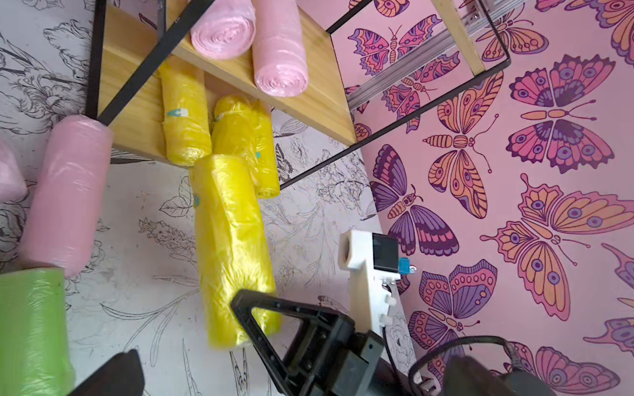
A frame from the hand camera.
the teal sticker at (177,113) depth estimate:
390 millimetres
pixel (573,385) vs pixel (153,277) farther:
pixel (573,385)
pixel (394,180) depth:
913 millimetres
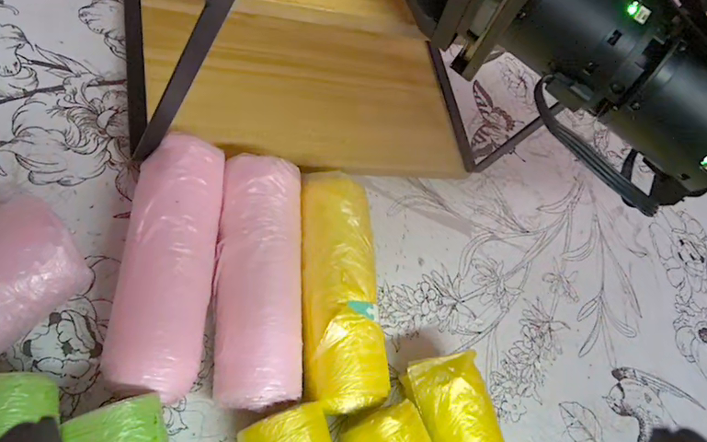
pixel (453,128) depth estimate:
556 millimetres
pixel (122,120) vs pixel (583,410) farther:
pixel (583,410)
pixel (26,290) depth:
318 millimetres
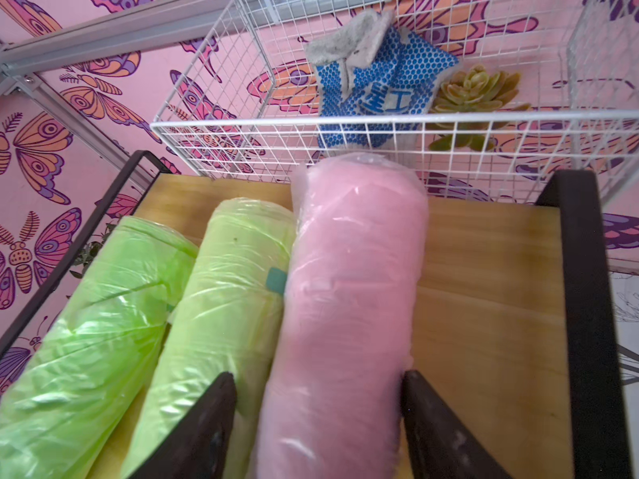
pixel (22,62) depth estimate:
421 millimetres
the blue dotted glove at (373,90) vs the succulent at (477,94) farther:
the blue dotted glove
pixel (125,38) depth:
323 millimetres
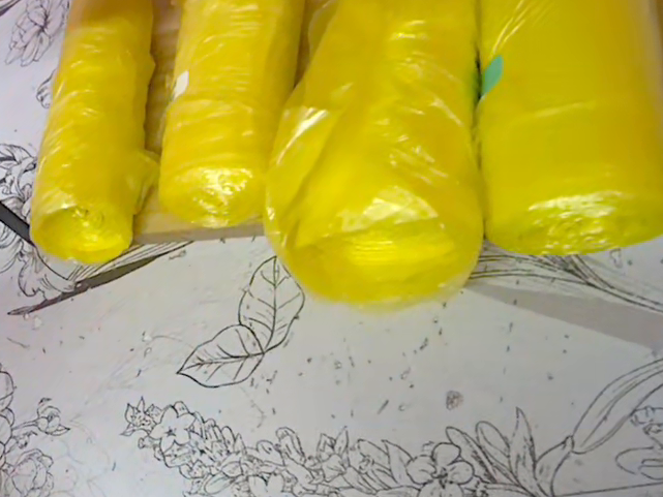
pixel (81,115) depth estimate:
320 millimetres
pixel (530,227) vs pixel (203,98) farther:
pixel (203,98)
pixel (652,280) depth:
284 millimetres
